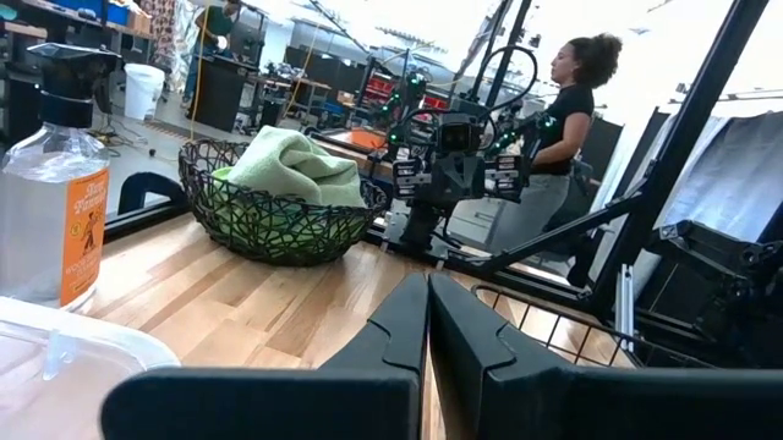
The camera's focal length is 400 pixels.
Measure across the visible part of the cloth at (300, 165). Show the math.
Real span ≈ 18.5 cm
Edge pixels: (244, 153), (358, 179)
Apparent span = √((358 − 244)² + (179 − 153)²) = 117 px
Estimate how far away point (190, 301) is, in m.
0.420
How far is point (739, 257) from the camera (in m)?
0.707
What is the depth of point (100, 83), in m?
0.332
